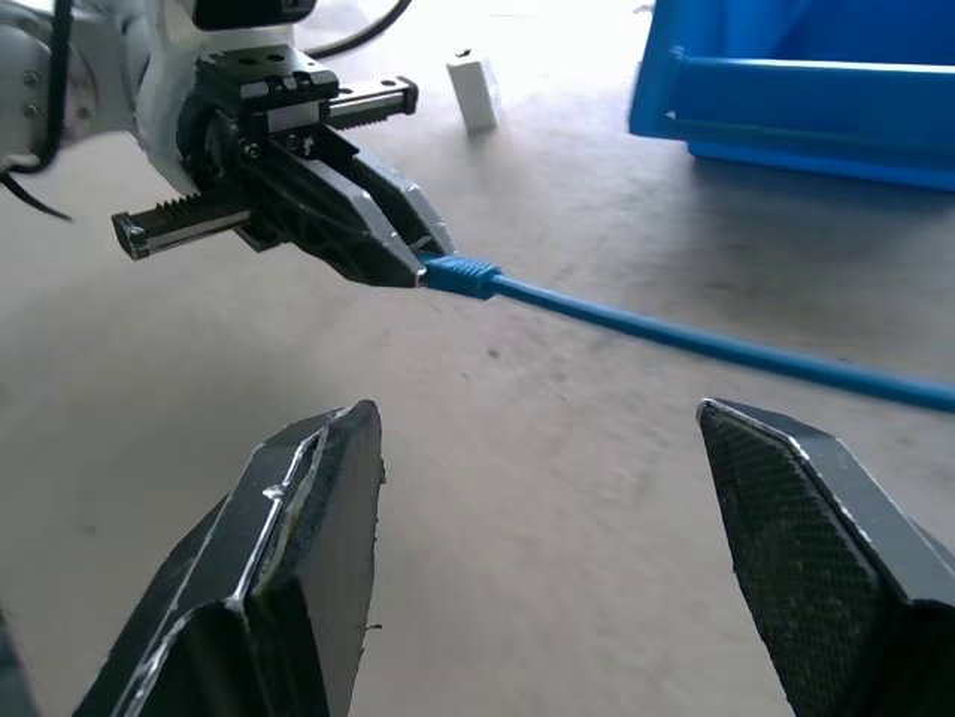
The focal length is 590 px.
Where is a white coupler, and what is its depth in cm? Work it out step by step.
Location: (472, 88)
Endpoints: (463, 50), (490, 129)
Size in pixels = √((490 - 463)² + (129 - 50)²) = 83 px
Actual size ≈ 4.0 cm
Distance from the camera = focal length × actual size / size in pixels = 590 × 4.0 / 83 = 28.4 cm
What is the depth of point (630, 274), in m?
0.212
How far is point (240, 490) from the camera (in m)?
0.069
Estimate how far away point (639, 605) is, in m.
0.142
